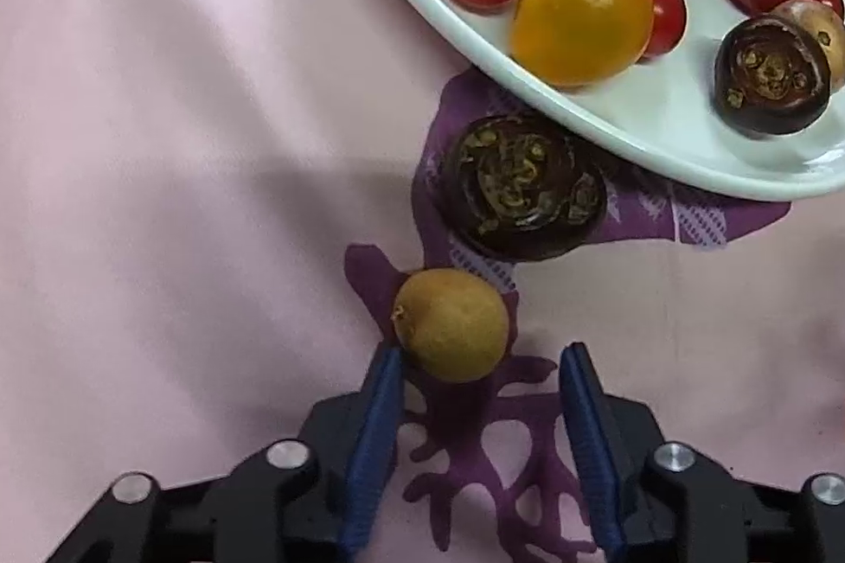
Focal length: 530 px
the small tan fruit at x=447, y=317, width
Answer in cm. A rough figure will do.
I'd say 3 centimetres.

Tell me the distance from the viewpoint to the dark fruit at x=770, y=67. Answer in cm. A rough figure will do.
That's 15 centimetres.

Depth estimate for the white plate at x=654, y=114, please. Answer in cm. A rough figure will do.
Its depth is about 17 centimetres.

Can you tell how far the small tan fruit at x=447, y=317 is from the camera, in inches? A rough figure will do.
Depth: 5 inches.

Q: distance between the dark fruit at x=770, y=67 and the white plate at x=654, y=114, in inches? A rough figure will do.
Just about 2 inches.

